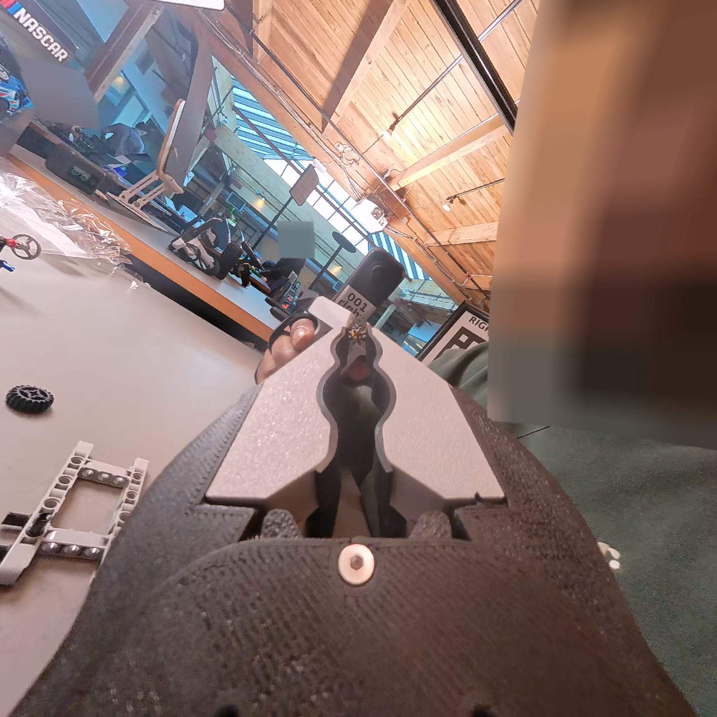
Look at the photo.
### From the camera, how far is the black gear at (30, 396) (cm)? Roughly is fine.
19 centimeters

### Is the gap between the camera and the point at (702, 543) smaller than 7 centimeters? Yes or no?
no

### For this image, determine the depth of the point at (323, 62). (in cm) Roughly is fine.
384 centimeters

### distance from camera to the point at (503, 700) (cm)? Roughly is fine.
4 centimeters

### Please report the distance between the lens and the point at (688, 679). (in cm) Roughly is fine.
15 centimeters

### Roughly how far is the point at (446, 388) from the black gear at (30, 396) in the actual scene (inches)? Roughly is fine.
10 inches

